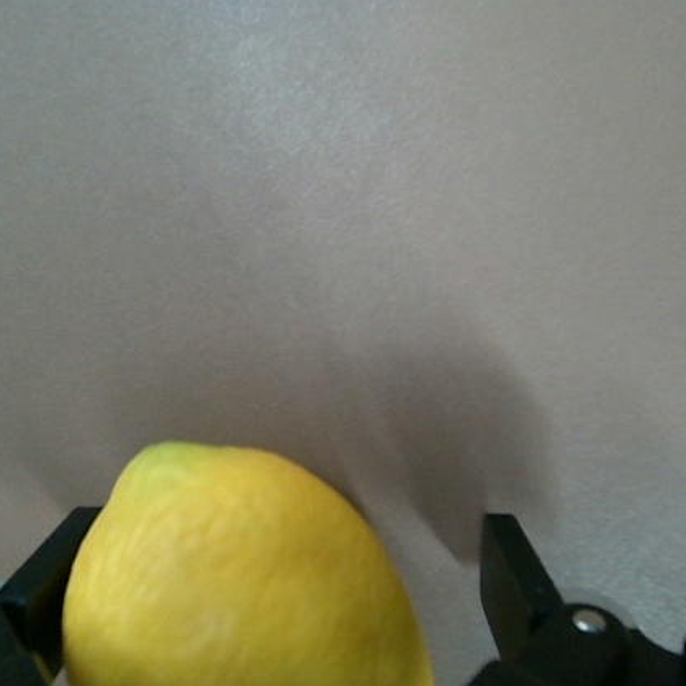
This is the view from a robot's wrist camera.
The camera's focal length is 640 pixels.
Query: Say whether the yellow fruit located at (241, 575) is less than 10 centimetres from the pincer tips.
Result: Yes.
